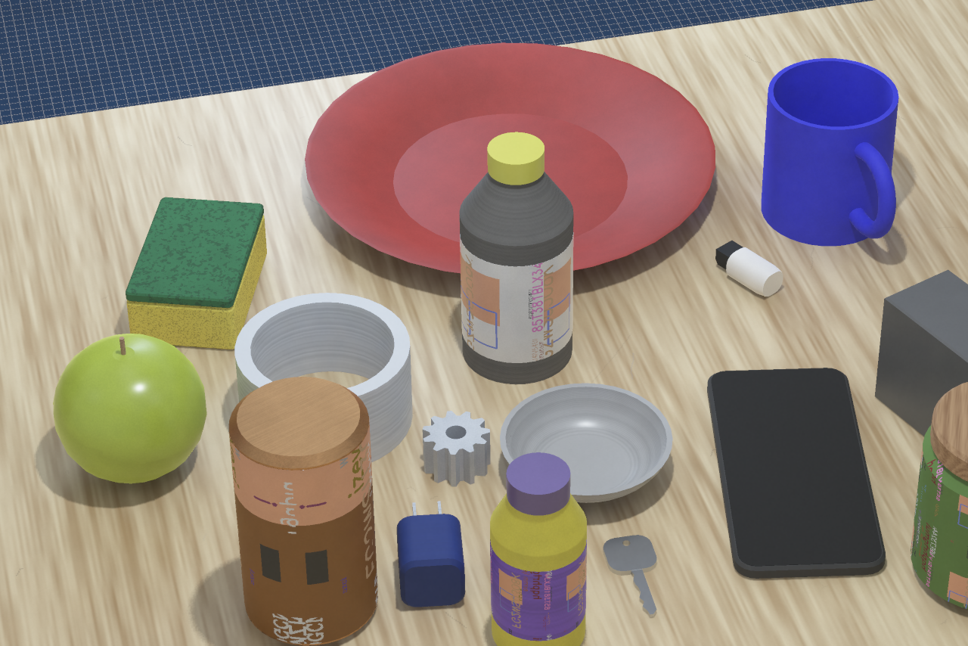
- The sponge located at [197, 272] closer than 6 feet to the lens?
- yes
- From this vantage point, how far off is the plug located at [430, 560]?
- Maybe 4.4 feet.
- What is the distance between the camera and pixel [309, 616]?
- 4.3 feet, roughly.
